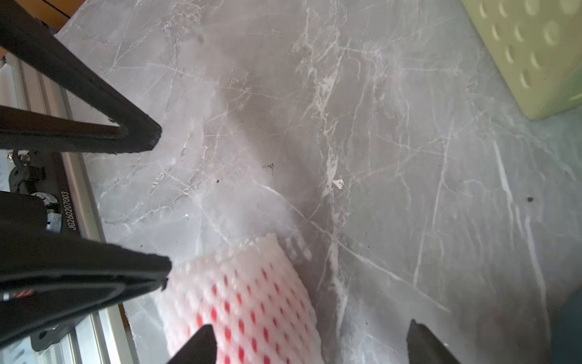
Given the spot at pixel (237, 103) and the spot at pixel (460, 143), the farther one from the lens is the spot at pixel (237, 103).
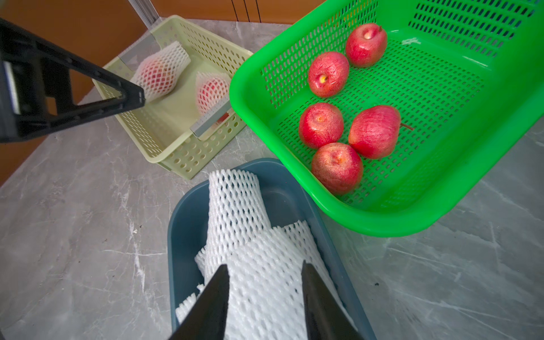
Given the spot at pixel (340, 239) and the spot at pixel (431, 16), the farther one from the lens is the spot at pixel (431, 16).
